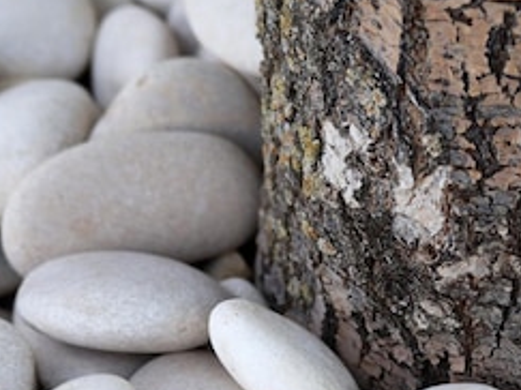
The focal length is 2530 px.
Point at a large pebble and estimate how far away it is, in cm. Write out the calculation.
Pixel: (134, 200)
Opposite edges: (3, 217), (258, 185)
Span in pixels = √((258 - 3)² + (217 - 185)²) = 257 px
Physical span ≈ 8.2 cm
Distance from the camera = focal length × physical span / span in pixels = 2530 × 8.2 / 257 = 80.7 cm
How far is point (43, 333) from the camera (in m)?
0.771
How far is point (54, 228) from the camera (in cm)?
79.2
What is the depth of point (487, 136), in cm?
70.3
